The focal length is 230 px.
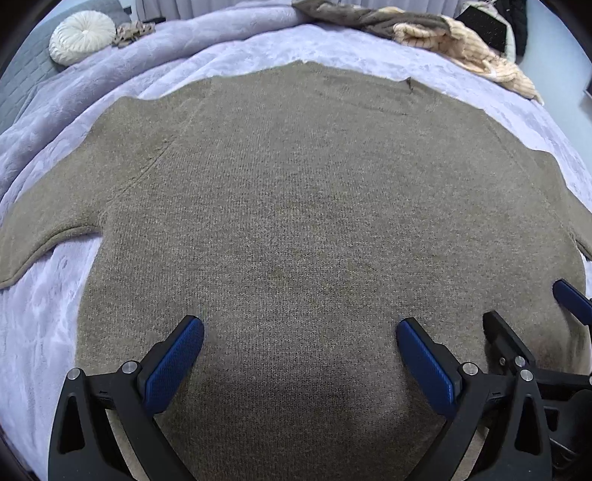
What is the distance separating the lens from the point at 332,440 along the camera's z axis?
79 mm

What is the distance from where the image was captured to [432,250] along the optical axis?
0.119 meters

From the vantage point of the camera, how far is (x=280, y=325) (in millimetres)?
102

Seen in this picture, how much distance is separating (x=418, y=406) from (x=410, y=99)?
245 millimetres

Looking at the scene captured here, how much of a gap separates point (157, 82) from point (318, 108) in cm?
21.8

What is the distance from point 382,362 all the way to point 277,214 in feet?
0.309

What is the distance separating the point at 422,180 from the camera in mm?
139

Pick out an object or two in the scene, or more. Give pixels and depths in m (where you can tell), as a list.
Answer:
- grey headboard (19, 70)
- lavender bedspread (229, 59): 0.215 m
- olive-brown knit sweater (297, 206): 0.127 m

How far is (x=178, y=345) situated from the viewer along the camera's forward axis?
7.9cm

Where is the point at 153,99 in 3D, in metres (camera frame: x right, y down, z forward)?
(-0.145, -0.146, 0.172)

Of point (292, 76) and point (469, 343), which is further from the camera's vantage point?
point (292, 76)

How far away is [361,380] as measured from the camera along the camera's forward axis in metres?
0.092

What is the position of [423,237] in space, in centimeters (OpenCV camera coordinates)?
(7.5, -0.3, 12.2)

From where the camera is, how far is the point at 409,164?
144 millimetres

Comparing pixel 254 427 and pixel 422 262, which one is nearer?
pixel 254 427

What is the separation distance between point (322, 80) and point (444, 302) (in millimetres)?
204

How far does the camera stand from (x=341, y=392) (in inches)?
3.53
